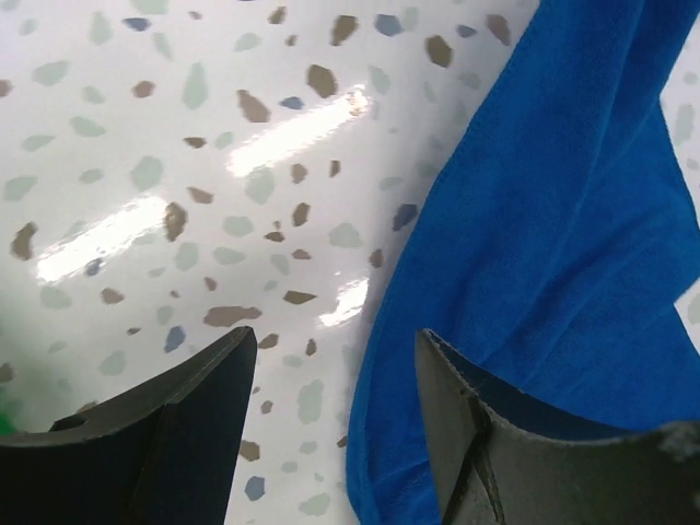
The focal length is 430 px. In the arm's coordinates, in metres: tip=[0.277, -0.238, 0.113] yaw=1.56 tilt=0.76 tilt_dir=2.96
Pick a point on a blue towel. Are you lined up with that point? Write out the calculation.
Blue towel: pixel (550, 256)
Where the gripper would land, going straight down: (311, 291)
Offset right in the image ~ 0.144 m
Offset up in the image ~ 0.022 m
Image right, in the arm's axes = (cos(yaw), sin(yaw)) = (cos(1.56), sin(1.56)) = (0.011, 1.000)
Image up, in the arm's axes = (-sin(yaw), cos(yaw)) = (-1.000, 0.011)
Move = offset right * image right + offset up * image up = 0.144 * (0.011, 1.000) + 0.022 * (-1.000, 0.011) = (-0.020, 0.144) m
New position = tip + move = (0.277, -0.238) + (-0.020, 0.144) = (0.257, -0.094) m
Length of the move = sqrt((-0.020)**2 + 0.144**2) = 0.145 m
Lined up (within 0.02 m)? 0.145 >= 0.02, so no
